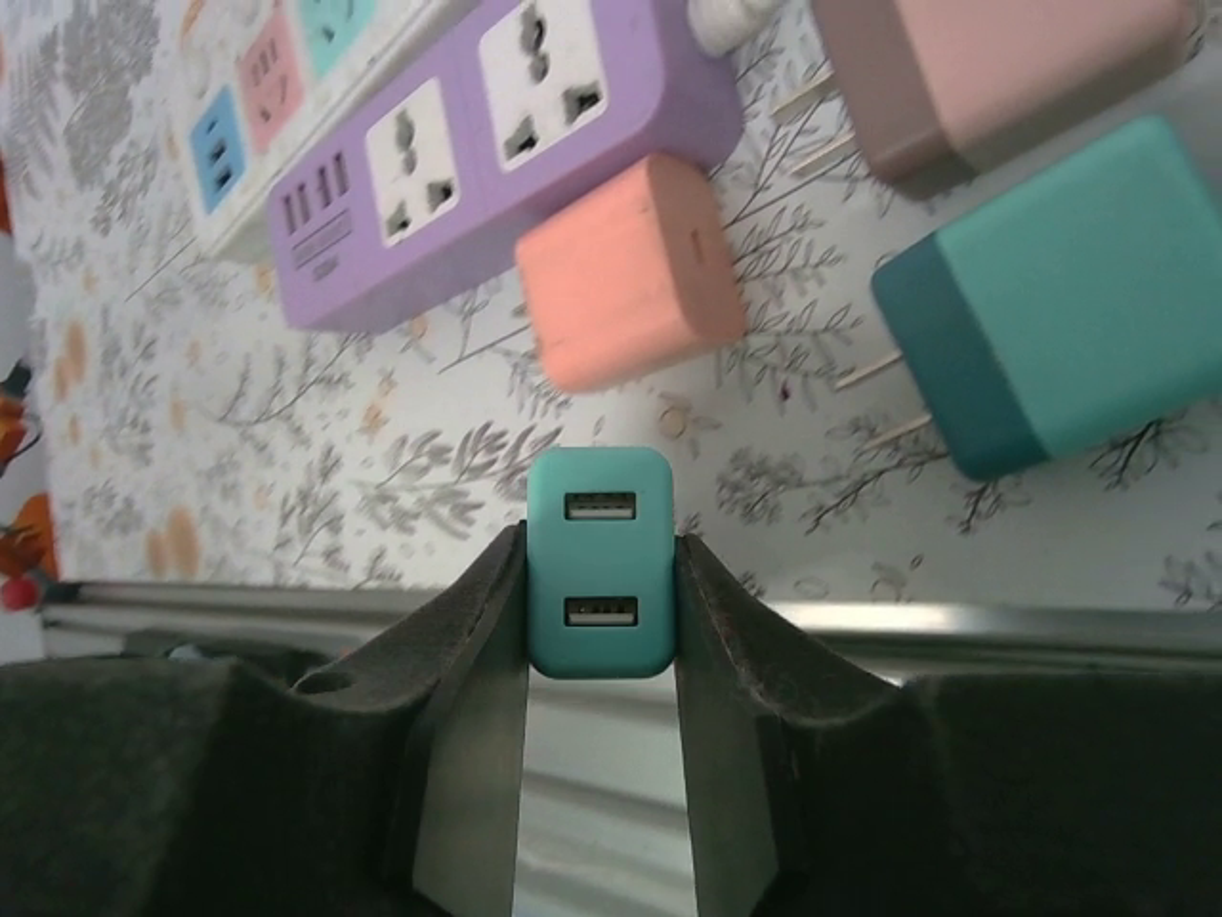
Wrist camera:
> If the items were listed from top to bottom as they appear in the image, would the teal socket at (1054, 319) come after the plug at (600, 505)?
no
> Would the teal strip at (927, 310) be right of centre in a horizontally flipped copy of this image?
no
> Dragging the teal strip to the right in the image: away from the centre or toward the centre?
away from the centre
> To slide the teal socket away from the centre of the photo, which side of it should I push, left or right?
left
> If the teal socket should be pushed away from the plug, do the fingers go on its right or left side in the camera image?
left
